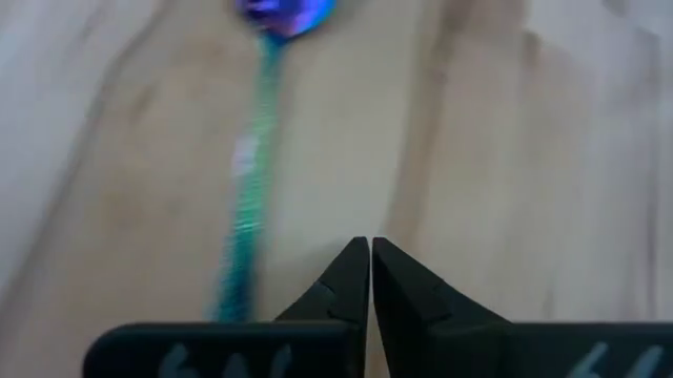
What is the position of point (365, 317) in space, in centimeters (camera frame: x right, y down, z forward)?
(0.5, 2.5, 6.7)

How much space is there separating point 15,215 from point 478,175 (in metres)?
0.150

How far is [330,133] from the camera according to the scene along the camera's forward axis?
0.121 meters

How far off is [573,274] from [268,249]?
12.4 centimetres

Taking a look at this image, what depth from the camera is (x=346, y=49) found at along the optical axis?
5.14 inches

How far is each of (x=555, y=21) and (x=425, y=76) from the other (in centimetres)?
8.7

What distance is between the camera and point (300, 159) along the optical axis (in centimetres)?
11.6

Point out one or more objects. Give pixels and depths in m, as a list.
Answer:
- purple spoon [258, 158]: 0.112 m

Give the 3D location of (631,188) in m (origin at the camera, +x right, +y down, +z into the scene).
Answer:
(0.137, -0.002, 0.159)

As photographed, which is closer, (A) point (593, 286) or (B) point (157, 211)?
(B) point (157, 211)

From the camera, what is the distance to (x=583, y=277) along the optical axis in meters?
0.140

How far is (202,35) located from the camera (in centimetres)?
11.6

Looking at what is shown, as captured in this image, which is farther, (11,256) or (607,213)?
(607,213)

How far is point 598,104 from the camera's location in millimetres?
164

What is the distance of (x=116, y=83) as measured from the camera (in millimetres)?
105

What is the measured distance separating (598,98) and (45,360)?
0.235 metres

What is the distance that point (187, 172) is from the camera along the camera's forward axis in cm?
10.5

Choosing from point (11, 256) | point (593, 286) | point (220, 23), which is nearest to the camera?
point (11, 256)
